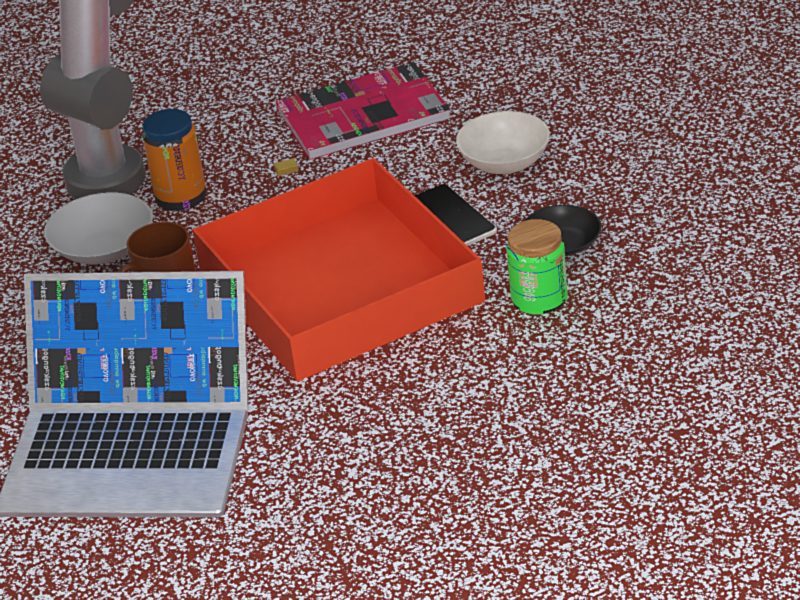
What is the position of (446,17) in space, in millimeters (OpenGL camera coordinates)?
(78, 476, -3944)

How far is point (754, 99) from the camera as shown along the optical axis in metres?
3.65

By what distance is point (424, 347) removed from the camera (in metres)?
3.25

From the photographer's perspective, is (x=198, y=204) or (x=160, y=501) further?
(x=198, y=204)

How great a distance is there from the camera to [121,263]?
136.87 inches

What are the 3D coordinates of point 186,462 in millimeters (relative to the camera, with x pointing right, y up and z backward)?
(-281, -214, -3084)

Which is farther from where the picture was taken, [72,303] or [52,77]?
[52,77]

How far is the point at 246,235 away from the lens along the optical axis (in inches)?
135.76

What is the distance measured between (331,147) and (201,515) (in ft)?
2.73

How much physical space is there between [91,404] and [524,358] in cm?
59.4

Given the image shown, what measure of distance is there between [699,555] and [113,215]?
1139mm

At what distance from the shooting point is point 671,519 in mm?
2926

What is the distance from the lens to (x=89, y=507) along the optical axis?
3035 millimetres

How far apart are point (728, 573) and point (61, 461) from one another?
2.946 feet

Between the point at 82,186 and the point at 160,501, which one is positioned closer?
the point at 160,501

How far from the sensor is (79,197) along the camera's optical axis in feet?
11.83

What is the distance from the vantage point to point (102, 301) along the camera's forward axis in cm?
317.5
